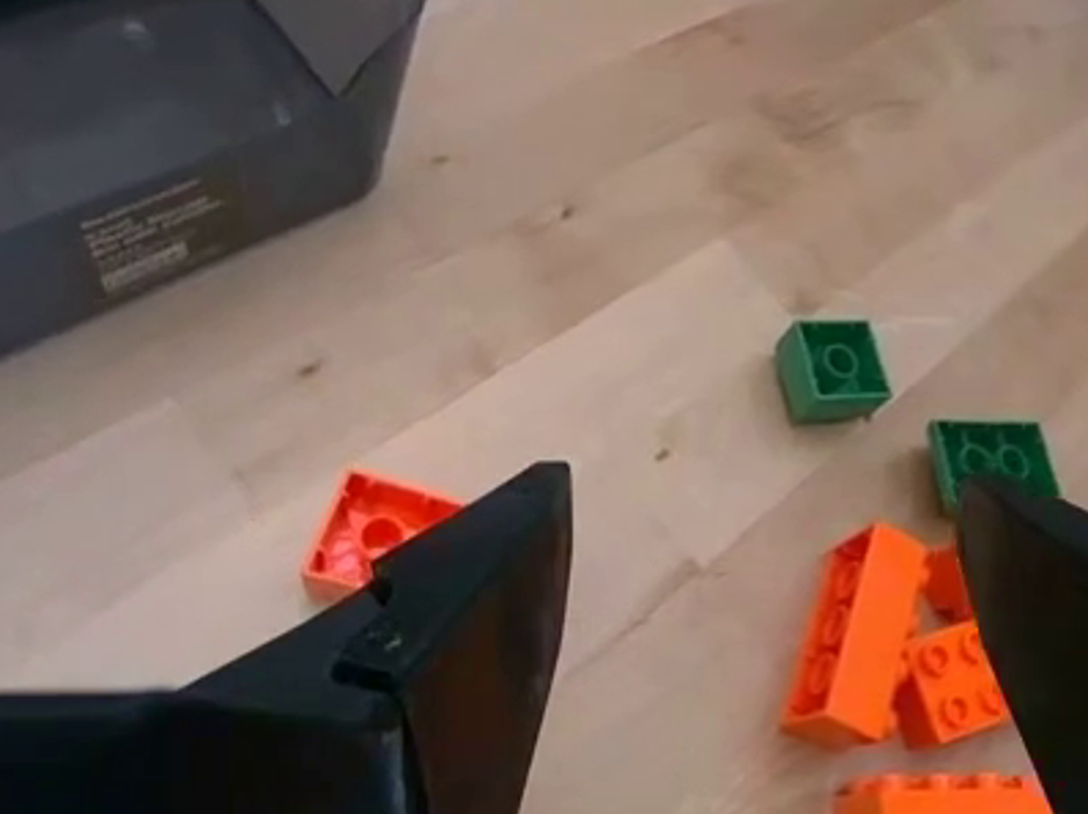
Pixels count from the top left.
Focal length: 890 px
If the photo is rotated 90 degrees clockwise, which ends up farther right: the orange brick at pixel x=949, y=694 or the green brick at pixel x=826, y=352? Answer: The green brick
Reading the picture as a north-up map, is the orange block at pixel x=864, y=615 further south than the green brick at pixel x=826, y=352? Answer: Yes
